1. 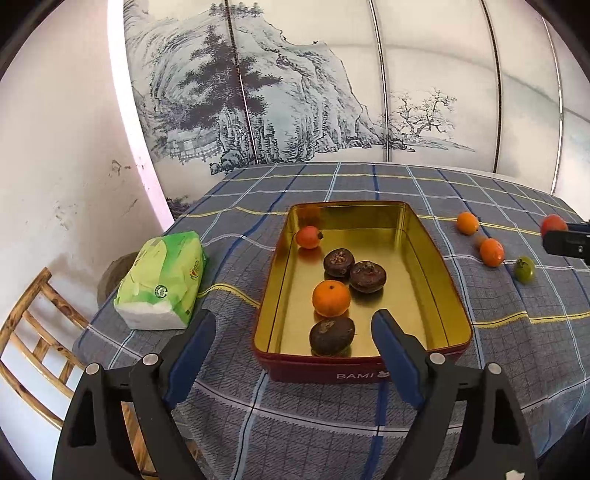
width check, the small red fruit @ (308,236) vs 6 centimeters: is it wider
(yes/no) no
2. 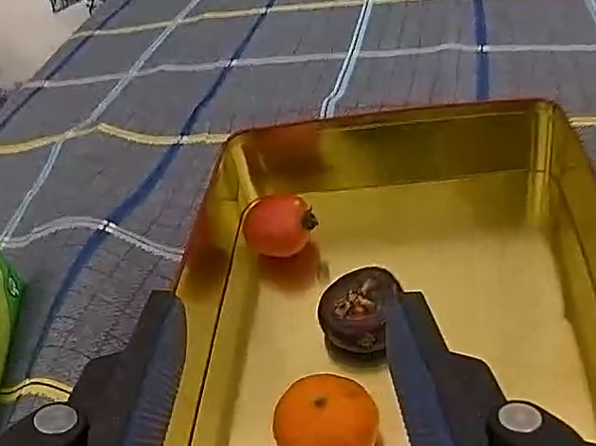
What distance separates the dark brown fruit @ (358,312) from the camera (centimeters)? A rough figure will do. Roughly 23 centimeters from the viewpoint.
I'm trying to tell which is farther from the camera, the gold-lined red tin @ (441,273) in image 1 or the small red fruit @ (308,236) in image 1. The small red fruit is the farther one.
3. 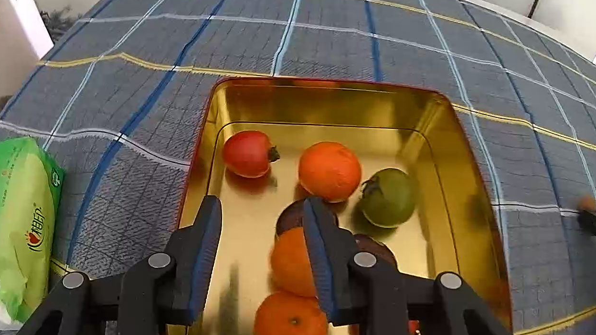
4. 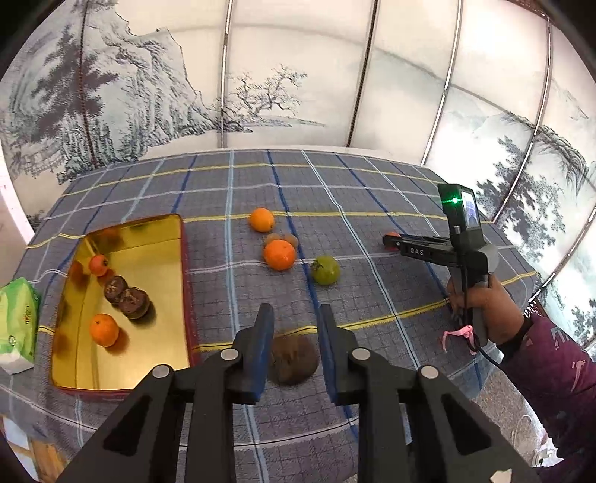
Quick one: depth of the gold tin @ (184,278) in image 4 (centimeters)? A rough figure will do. I'd say 23 centimeters.
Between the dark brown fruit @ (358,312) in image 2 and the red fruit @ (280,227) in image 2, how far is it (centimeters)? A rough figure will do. About 6 centimeters, straight-line.
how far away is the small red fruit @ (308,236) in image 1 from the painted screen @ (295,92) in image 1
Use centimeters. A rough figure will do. 62 centimeters or so.
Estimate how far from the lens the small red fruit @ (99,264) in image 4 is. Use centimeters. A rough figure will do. Approximately 24 centimeters.
